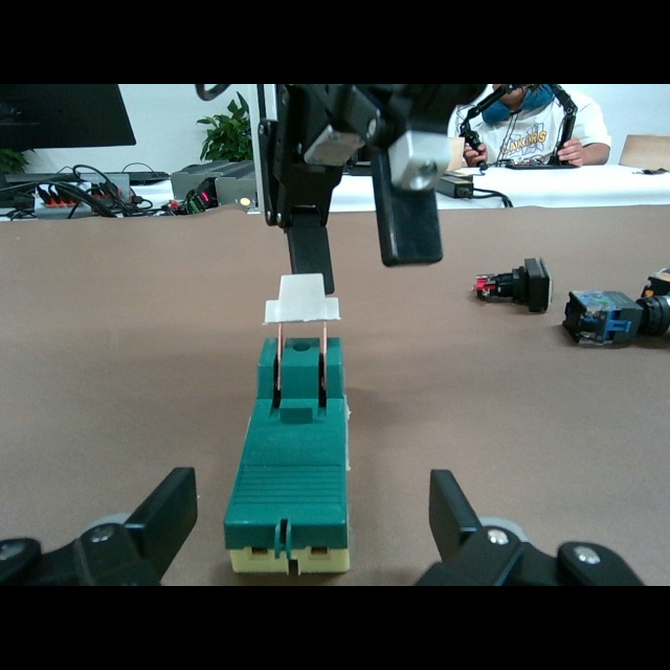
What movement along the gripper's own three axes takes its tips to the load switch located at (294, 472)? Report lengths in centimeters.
0.7 cm to the left; 1.1 cm up; 0.6 cm back.

